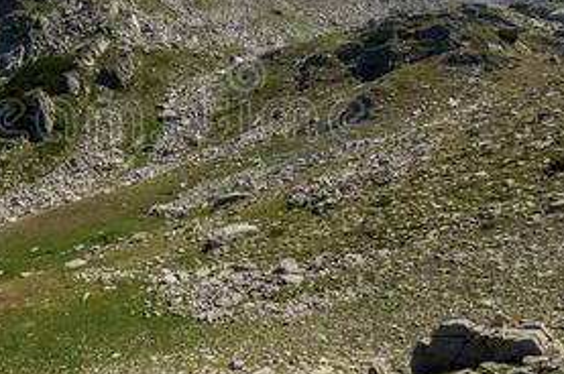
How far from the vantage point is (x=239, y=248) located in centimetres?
3745

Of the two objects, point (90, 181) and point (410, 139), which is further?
point (90, 181)

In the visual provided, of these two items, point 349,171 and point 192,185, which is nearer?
point 349,171

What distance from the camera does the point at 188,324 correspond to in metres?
29.7

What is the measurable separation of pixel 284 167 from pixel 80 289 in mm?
23609

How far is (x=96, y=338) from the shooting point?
1183 inches

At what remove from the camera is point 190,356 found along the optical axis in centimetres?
2448

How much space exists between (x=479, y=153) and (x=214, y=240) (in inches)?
615

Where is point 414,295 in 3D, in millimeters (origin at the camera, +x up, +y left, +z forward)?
(-3764, -4497, 26206)

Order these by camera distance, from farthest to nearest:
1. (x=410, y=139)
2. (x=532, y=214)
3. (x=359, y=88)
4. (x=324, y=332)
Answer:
(x=359, y=88) → (x=410, y=139) → (x=532, y=214) → (x=324, y=332)

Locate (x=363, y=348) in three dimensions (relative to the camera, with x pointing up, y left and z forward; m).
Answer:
(-4.83, -2.31, 22.32)

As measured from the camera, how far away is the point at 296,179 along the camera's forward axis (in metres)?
50.3

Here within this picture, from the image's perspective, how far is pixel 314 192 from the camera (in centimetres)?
4375

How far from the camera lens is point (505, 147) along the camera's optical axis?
133 ft

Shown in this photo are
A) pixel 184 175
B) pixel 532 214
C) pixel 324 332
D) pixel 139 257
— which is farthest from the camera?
pixel 184 175

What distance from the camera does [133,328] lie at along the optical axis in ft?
100

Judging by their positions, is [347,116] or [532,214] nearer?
[532,214]

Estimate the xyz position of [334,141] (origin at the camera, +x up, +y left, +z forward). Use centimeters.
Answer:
(410, -440, 6183)

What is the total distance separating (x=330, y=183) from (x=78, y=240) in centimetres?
1921

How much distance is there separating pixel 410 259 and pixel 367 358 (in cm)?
966

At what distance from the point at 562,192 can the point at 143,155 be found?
50.9m

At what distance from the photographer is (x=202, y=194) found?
54.8 meters

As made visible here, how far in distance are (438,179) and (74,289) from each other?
2027cm
